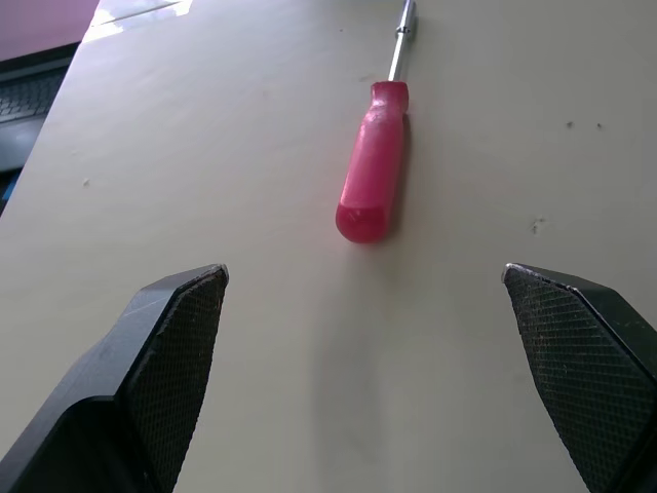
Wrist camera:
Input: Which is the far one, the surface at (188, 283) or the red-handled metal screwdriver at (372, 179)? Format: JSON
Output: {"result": "red-handled metal screwdriver at (372, 179)"}
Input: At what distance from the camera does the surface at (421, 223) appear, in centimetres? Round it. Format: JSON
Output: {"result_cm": 16}
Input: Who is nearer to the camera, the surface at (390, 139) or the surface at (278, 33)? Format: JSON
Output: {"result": "surface at (390, 139)"}
